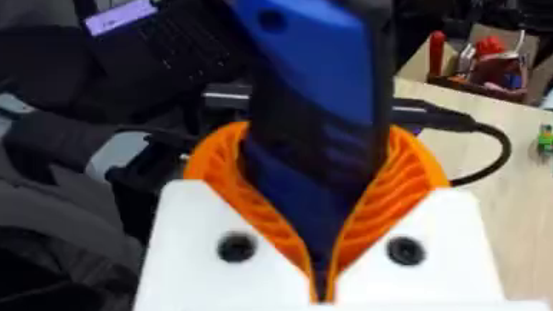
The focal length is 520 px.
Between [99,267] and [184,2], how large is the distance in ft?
3.13

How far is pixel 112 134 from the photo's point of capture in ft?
1.45

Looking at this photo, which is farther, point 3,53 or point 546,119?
point 3,53

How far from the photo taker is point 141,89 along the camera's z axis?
87.1 cm

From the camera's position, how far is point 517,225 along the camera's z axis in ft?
2.05

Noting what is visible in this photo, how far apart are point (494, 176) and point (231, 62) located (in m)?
0.46

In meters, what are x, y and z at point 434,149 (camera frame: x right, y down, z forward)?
(0.232, -0.008, 0.760)

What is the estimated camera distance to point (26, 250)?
1707 millimetres

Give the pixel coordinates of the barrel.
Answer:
(313, 116)

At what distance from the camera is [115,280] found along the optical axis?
5.392ft

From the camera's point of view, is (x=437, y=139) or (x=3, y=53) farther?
(x=3, y=53)

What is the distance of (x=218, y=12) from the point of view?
1.00 meters

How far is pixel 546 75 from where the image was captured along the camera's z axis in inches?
40.96

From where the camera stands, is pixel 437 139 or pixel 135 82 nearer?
pixel 437 139

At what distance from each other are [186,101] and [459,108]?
0.44 metres

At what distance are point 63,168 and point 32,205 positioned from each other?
80 mm

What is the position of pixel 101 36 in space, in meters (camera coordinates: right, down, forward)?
(-0.343, -0.234, 1.029)

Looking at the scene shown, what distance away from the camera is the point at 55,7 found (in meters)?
2.39
